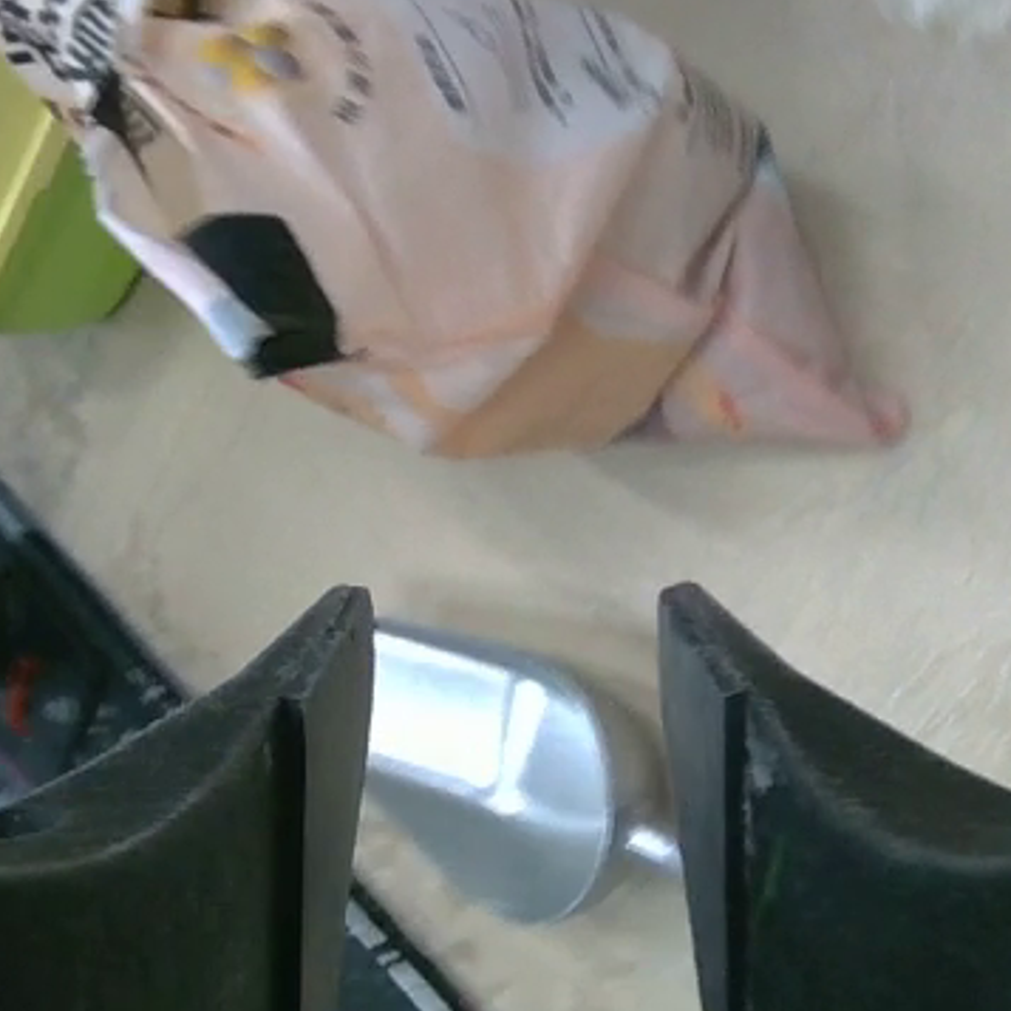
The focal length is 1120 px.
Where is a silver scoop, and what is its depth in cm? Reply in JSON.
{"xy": [519, 780], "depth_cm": 38.2}
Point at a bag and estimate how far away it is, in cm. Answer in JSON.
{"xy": [463, 213], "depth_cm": 23.3}
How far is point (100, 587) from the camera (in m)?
0.586
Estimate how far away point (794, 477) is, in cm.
32.6
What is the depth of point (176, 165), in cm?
22.8
